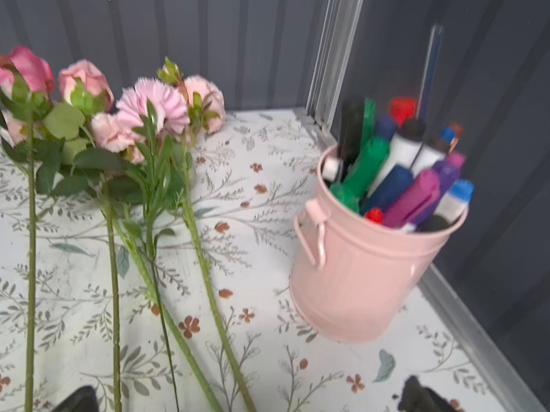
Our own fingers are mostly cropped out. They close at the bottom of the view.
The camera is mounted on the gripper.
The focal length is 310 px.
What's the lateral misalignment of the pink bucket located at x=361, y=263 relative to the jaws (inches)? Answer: In the left-right direction, the pink bucket located at x=361, y=263 is displaced from the claw by 2.5 in right.
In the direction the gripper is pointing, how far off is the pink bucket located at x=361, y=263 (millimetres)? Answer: Depth-wise, along the approach, the pink bucket located at x=361, y=263 lies in front of the fingers by 105 mm.
